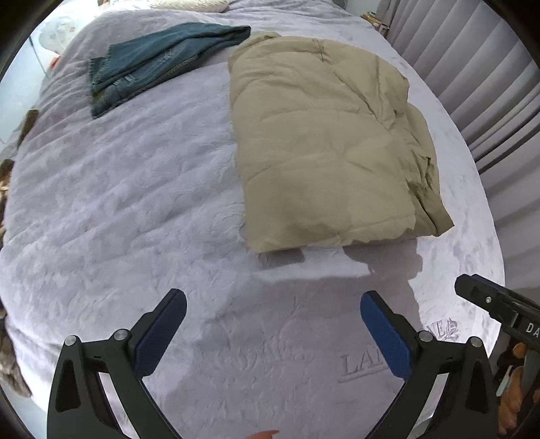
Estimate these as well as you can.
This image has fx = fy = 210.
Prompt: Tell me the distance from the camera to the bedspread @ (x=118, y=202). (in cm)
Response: Approx. 24.1 centimeters

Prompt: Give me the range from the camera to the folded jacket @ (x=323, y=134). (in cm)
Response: Approx. 18.4 centimeters

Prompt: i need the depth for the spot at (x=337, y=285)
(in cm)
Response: Approx. 24.0 centimeters

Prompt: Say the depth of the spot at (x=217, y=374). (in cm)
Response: Approx. 18.6 centimeters

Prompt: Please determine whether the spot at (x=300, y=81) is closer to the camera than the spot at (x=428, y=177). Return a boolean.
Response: True

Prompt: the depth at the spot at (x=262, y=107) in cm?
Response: Approx. 19.8 centimeters

